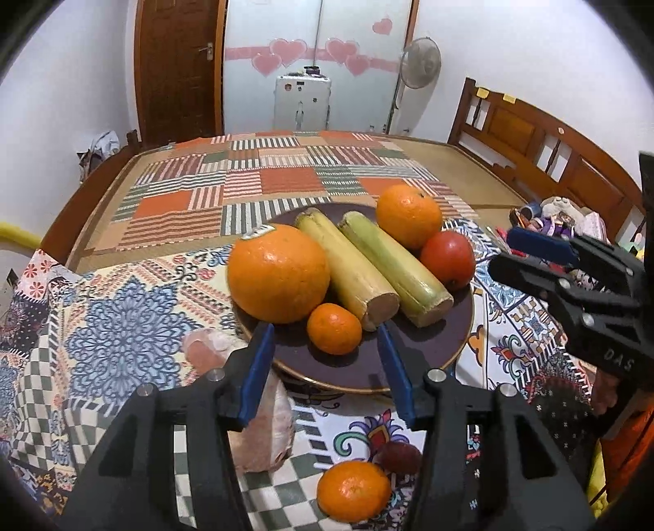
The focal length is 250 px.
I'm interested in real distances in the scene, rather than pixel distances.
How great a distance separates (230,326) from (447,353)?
0.157 metres

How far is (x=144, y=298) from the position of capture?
17.9 cm

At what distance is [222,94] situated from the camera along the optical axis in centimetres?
144.9

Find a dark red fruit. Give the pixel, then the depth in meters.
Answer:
(399, 458), 0.103 meters

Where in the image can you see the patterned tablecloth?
(123, 327)

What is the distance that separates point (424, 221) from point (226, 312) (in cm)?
17.7

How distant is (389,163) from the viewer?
93.4 cm

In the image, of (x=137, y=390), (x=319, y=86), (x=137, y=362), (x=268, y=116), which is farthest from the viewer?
(x=268, y=116)

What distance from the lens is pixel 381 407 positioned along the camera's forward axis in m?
0.140

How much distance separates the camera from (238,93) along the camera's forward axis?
1.506 metres

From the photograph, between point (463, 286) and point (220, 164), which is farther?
point (220, 164)

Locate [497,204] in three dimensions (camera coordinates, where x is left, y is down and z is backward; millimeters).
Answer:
(-708, -244, -856)

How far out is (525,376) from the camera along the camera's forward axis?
15.4cm

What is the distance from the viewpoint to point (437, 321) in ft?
0.575

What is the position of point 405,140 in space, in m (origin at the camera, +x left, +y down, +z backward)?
(-0.445, -0.708, -1.277)

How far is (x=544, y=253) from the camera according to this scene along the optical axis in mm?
128

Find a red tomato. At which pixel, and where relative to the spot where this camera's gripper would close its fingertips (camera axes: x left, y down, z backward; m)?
(448, 259), offset (-0.090, -0.037, -0.042)

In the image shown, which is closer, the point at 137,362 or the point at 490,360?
the point at 137,362

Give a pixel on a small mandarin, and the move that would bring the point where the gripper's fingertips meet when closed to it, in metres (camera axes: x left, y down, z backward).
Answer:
(334, 328), offset (-0.004, 0.002, -0.007)

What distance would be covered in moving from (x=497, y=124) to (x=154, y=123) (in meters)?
2.900

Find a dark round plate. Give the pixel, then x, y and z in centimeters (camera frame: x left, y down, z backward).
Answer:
(433, 351), at (-7.2, 6.1, -15.3)

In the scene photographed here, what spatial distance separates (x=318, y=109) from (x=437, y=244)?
162.0 centimetres
